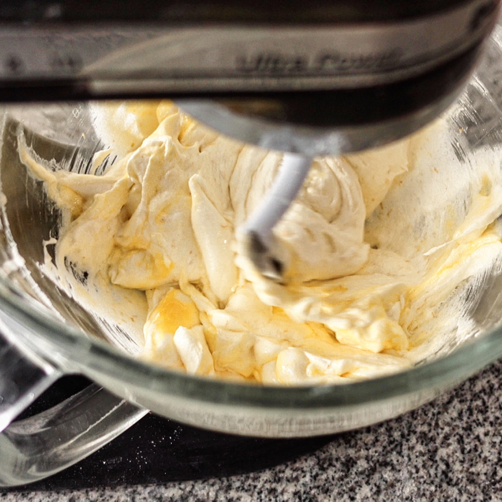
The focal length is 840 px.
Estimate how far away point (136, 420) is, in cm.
57.7
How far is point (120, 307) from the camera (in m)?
0.58
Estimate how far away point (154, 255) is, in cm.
59.1
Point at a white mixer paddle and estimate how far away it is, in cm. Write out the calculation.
Position in the image: (271, 215)
Edge pixels: (256, 267), (294, 154)
Apparent size = sqrt((294 - 256)^2 + (267 - 154)^2) = 119 px
Real size: about 6.5 cm
Depth = focal length * real size / apparent size = 840 * 6.5 / 119 = 45.9 cm
